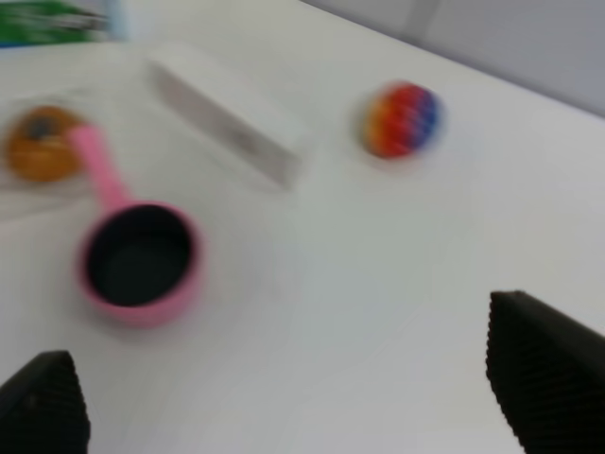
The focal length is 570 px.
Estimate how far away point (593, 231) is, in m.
0.495
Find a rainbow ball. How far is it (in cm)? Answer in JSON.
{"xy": [402, 117], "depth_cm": 46.5}
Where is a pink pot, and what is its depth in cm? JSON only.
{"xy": [140, 261], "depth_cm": 43.1}
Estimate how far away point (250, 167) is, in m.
0.488
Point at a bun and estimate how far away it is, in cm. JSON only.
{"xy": [37, 142], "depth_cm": 43.8}
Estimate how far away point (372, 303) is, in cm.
44.1
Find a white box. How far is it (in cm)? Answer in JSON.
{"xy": [227, 124], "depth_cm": 45.9}
